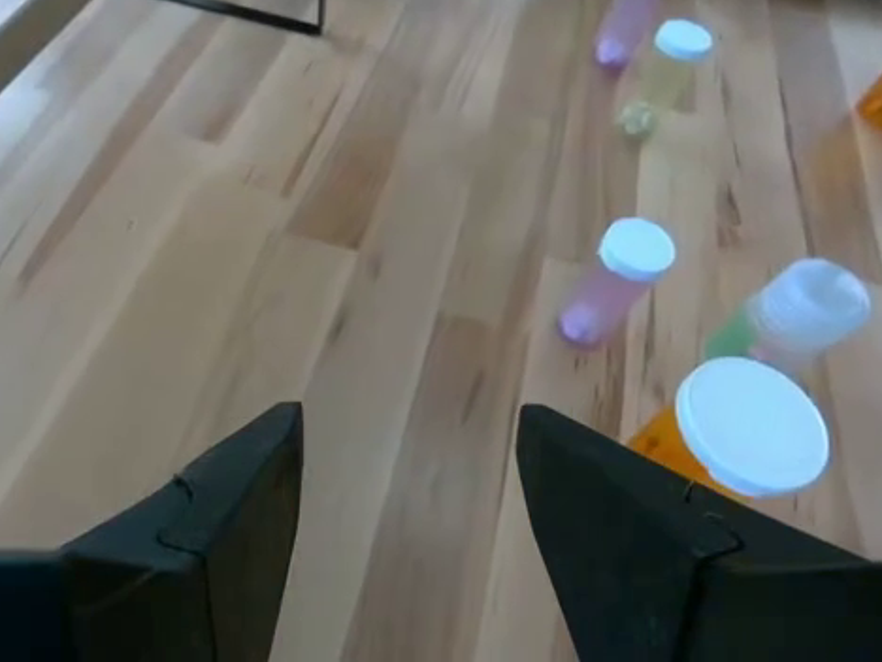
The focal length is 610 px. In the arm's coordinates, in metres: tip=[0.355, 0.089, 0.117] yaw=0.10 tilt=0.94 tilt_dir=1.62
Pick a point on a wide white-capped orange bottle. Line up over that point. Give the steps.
Wide white-capped orange bottle: at (730, 432)
Going straight down, the gripper lands at: (370, 582)
Gap right in the picture ≈ 0.107 m
Gap up in the picture ≈ 0.033 m
Picture right, in the arm's axes = (cos(yaw), sin(yaw)) = (cos(0.10), sin(0.10)) = (0.995, 0.100)
Picture up, in the arm's axes = (-sin(yaw), cos(yaw)) = (-0.100, 0.995)
Move = gap right * picture right + gap up * picture up = 0.107 * (0.995, 0.100) + 0.033 * (-0.100, 0.995) = (0.103, 0.044) m
New position = tip + move = (0.355, 0.089) + (0.103, 0.044) = (0.458, 0.133) m
Length of the move = sqrt(0.103^2 + 0.044^2) = 0.112 m
Already lined up (within 0.02 m)? 0.112 >= 0.02, so no
